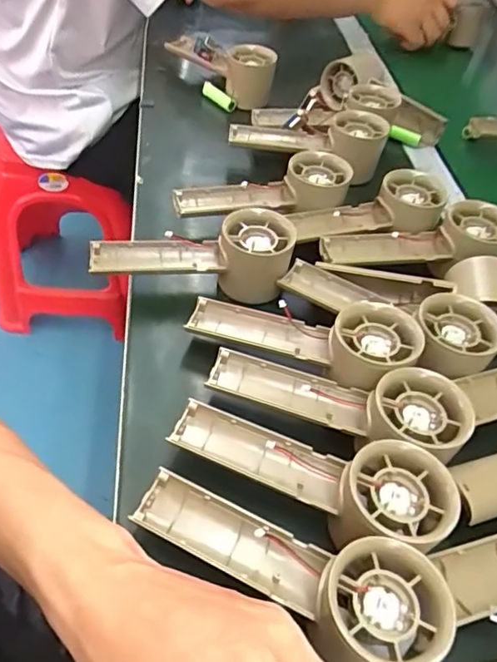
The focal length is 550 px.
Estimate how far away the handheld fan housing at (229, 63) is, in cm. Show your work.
Edges: (164, 45), (276, 68)
True span ≈ 14.2 cm
Apparent span = sqrt((276 - 164)^2 + (68 - 45)^2) = 114 px
Depth = focal length * true span / apparent span = 550 * 14.2 / 114 = 68.5 cm
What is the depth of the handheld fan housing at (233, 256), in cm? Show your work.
Edges: (90, 243), (278, 282)
True span ≈ 15.4 cm
Apparent span = sqrt((278 - 90)^2 + (282 - 243)^2) = 192 px
Depth = focal length * true span / apparent span = 550 * 15.4 / 192 = 44.1 cm
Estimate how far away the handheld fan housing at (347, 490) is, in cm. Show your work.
Edges: (167, 441), (461, 499)
True span ≈ 16.9 cm
Apparent span = sqrt((461 - 167)^2 + (499 - 441)^2) = 300 px
Depth = focal length * true span / apparent span = 550 * 16.9 / 300 = 31.0 cm
